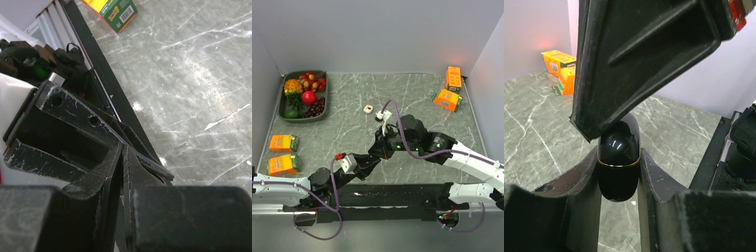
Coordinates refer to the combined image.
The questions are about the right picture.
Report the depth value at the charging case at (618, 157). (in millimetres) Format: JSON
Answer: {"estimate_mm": 105}
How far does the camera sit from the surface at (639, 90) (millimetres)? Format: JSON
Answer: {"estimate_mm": 98}
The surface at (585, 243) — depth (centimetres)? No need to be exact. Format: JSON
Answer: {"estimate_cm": 8}
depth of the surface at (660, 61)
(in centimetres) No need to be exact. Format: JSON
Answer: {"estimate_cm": 10}
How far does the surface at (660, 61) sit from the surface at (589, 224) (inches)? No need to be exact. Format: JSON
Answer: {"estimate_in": 3}
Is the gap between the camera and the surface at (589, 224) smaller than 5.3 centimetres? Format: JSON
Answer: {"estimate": false}
